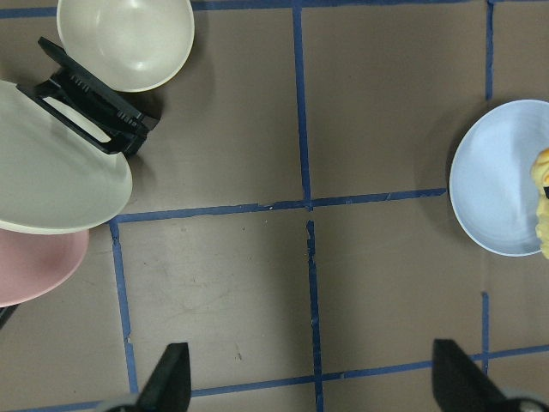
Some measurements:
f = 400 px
Guess how far point (352, 239) is from the lens. Reply in plain English.

It's about 51.9 cm away.

Would you say point (352, 268) lies more than 20 cm from where the camera is?

Yes

What's the depth to point (2, 70)? Reply in plain English.

44.7 cm or so.

